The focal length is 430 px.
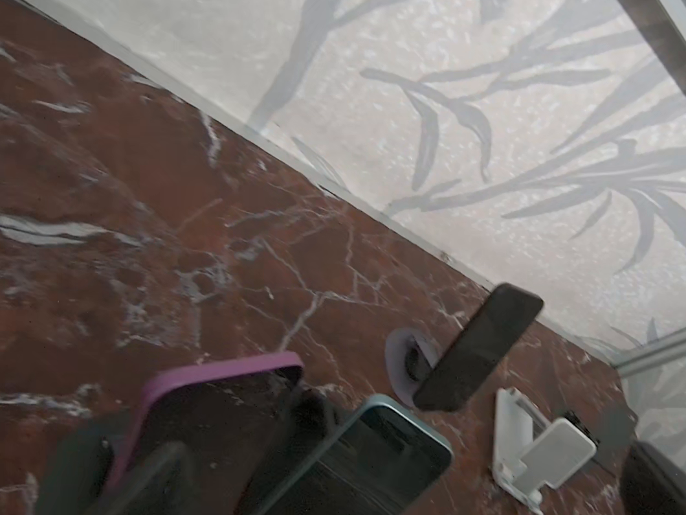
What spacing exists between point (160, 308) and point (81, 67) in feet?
0.730

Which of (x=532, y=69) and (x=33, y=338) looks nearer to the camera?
(x=33, y=338)

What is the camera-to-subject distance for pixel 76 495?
29.1 cm

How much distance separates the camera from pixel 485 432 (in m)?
0.511

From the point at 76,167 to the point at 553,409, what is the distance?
62.7cm

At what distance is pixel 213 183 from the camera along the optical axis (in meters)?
0.443

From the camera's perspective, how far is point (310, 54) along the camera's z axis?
0.455m

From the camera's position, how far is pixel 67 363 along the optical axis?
31.7 centimetres

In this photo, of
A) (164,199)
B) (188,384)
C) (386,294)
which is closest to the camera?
(188,384)

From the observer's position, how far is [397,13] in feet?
1.344

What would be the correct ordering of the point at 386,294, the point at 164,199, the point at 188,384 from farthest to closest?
the point at 386,294 > the point at 164,199 > the point at 188,384

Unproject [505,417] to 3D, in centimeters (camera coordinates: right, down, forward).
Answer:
(20.3, 18.3, 52.9)

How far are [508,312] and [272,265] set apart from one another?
22.9 cm

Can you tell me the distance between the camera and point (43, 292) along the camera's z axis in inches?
12.85

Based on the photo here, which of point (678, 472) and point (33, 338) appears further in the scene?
point (33, 338)

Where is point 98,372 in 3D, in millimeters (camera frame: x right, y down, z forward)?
(-159, 70, 324)

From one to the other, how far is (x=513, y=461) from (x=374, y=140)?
0.378 metres

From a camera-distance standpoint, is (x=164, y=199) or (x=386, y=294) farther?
(x=386, y=294)

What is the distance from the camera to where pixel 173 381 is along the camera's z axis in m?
0.181

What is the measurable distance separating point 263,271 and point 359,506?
21.7cm

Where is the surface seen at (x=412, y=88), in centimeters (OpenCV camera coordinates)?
(7.9, -17.6, 46.7)

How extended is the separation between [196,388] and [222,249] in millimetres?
243

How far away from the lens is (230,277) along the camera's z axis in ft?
1.344
